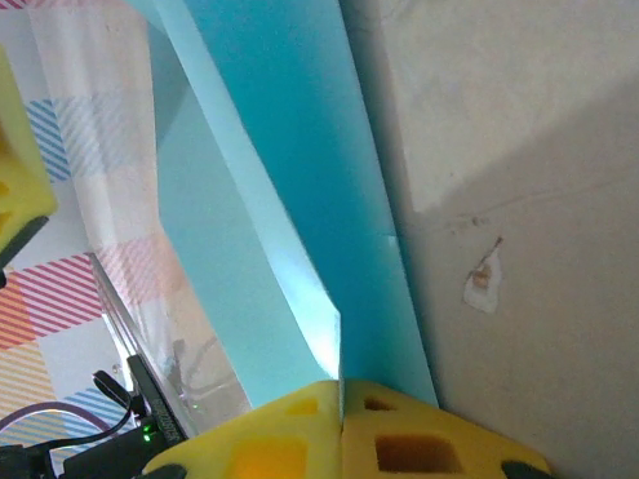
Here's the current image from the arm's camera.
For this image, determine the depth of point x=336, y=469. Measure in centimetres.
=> Around 6.4 cm.
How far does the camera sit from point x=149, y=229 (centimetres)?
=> Around 23.8 cm.
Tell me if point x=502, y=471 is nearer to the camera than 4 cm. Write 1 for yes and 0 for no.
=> 0
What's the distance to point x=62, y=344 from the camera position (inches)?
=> Around 23.9 in.
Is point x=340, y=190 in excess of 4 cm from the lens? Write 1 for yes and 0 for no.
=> 1
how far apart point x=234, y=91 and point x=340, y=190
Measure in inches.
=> Around 1.1 in.
